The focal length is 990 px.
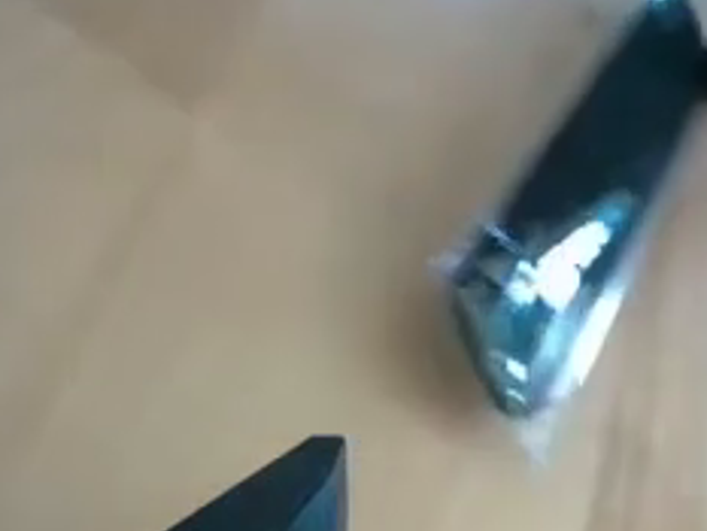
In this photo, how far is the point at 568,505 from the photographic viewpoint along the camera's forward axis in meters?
0.171

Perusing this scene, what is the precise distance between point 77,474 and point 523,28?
12.8cm

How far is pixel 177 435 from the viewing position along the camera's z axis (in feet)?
0.431

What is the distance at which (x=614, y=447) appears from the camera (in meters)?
0.183

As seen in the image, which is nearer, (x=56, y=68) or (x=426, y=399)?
(x=56, y=68)

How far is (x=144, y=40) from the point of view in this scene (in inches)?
5.76

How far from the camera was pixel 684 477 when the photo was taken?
7.62 inches

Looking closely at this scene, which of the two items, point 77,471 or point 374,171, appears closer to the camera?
point 77,471

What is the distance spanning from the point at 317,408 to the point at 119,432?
0.100ft

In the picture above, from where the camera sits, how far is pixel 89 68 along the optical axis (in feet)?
0.458

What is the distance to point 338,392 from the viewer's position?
0.149m

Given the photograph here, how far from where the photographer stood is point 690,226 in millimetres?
220

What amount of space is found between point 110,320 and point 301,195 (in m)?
0.039

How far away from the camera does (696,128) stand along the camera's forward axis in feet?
0.748

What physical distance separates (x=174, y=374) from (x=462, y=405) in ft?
0.171

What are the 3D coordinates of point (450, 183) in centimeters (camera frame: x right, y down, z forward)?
(1.8, -1.4, 17.6)

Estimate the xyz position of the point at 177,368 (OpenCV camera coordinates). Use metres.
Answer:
(-0.023, 0.014, 0.134)

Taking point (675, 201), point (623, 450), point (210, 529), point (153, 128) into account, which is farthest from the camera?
point (675, 201)

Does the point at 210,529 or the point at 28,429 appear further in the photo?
the point at 28,429

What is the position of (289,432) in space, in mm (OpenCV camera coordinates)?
(-9, 24, 142)

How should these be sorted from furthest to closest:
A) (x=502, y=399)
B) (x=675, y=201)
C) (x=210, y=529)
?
(x=675, y=201)
(x=502, y=399)
(x=210, y=529)

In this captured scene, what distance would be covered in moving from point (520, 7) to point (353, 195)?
0.068 meters
